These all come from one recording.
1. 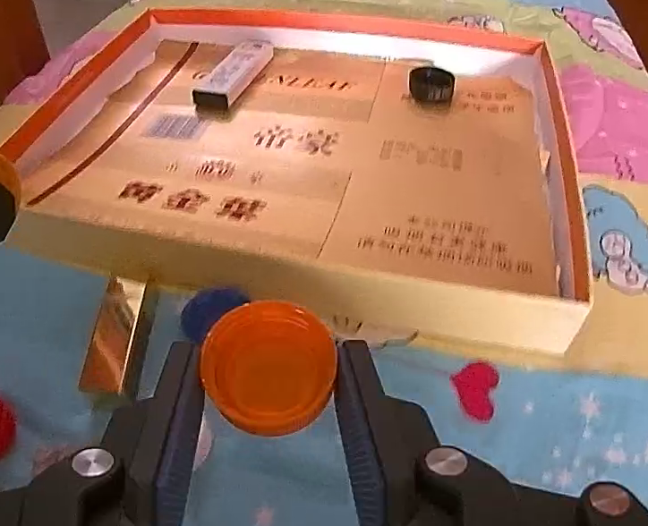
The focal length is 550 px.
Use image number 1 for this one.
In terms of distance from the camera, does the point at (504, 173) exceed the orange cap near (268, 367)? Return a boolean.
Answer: True
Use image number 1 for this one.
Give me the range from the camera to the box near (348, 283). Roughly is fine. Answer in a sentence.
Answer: It's roughly 21 cm from the lens.
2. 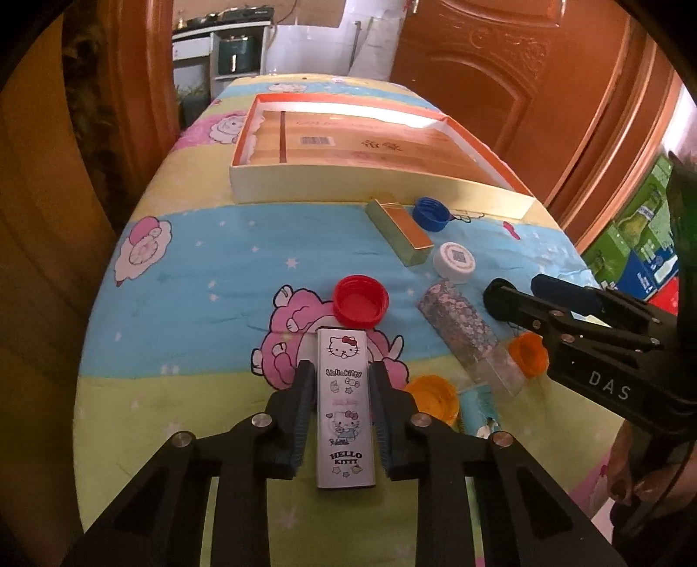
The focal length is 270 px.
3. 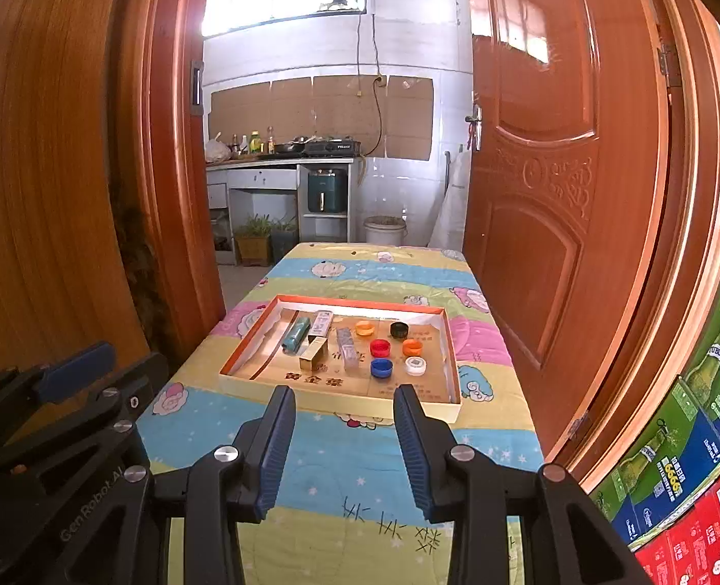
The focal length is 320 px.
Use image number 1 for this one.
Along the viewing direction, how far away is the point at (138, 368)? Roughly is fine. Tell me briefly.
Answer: About 21 cm.
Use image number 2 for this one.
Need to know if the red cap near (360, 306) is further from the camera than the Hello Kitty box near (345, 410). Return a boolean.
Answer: True
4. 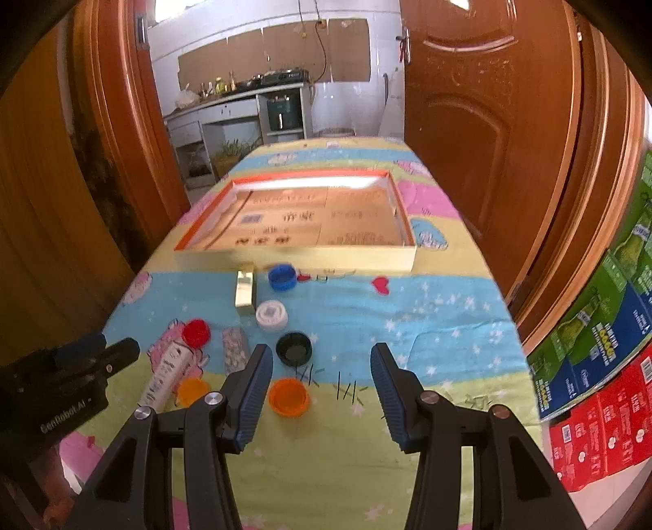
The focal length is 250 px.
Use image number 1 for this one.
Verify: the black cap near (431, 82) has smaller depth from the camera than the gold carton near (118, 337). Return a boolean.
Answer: False
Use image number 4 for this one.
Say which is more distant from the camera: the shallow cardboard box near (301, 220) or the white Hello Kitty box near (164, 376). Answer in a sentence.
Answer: The shallow cardboard box is further away.
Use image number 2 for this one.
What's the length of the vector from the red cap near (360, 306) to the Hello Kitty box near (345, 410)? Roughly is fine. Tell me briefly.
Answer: Straight line: 6 cm.
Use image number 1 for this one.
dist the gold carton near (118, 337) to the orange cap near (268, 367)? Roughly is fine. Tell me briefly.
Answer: Approximately 11 cm.
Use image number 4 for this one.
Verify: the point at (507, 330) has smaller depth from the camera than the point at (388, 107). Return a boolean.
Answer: True
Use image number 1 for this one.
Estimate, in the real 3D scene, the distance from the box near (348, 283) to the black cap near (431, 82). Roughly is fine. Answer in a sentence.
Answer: The distance is about 18 cm.
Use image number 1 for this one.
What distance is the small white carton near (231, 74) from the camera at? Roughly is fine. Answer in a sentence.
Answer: Its depth is about 34 cm.
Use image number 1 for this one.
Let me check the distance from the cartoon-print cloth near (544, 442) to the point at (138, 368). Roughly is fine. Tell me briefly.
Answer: 16 cm
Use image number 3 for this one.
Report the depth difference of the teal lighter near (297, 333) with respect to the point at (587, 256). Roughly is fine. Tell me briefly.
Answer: -10 cm, approximately.
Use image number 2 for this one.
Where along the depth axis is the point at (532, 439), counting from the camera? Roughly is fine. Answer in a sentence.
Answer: It's roughly 12 cm from the lens.
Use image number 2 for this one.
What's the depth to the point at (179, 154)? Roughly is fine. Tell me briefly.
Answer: Roughly 23 cm.
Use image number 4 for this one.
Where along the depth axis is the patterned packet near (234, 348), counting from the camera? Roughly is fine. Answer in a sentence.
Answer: Its depth is about 20 cm.
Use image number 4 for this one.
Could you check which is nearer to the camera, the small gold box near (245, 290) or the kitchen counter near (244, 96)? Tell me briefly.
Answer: Closer: the small gold box
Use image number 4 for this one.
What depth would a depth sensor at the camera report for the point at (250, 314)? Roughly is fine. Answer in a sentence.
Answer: It's about 25 cm away.
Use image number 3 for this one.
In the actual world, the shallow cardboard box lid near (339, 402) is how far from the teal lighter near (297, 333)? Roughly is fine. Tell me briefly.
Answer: Close to 17 cm.
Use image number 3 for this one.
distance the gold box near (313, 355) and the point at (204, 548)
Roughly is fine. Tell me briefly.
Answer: Best guess: 39 cm.
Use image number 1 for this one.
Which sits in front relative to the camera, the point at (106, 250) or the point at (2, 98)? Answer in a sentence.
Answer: The point at (106, 250) is closest.
